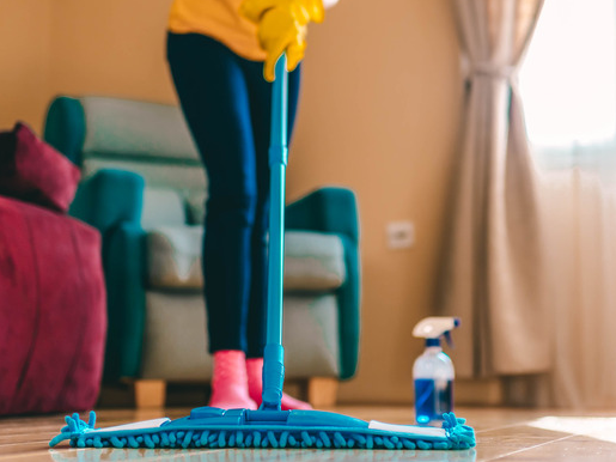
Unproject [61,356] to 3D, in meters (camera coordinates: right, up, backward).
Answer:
(-0.49, -0.25, -1.66)

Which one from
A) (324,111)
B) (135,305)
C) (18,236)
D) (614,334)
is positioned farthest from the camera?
(324,111)

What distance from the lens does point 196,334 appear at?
230cm

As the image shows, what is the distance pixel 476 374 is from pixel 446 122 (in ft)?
2.96

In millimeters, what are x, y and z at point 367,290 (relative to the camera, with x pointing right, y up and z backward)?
(213, -212, -3061)

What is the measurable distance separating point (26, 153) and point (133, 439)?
92 cm

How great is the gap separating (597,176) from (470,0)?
0.76 m

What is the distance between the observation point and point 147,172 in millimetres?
3103

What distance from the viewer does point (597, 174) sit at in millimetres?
2787

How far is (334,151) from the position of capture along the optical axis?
323cm

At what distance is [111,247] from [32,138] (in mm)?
654

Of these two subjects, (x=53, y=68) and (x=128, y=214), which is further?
(x=53, y=68)

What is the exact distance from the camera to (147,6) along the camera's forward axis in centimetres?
360

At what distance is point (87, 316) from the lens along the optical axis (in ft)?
5.76

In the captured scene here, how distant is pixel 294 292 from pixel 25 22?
192cm

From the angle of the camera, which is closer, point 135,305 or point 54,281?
point 54,281

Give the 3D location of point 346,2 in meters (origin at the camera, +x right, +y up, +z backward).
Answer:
(0.15, 0.88, -3.29)

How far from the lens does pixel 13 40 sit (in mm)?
3450

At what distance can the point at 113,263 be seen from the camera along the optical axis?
2235mm

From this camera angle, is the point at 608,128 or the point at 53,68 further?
the point at 53,68

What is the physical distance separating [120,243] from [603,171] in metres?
1.55

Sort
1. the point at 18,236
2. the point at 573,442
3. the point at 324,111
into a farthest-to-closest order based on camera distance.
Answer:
the point at 324,111 > the point at 18,236 > the point at 573,442

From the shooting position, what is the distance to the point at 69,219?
5.95ft
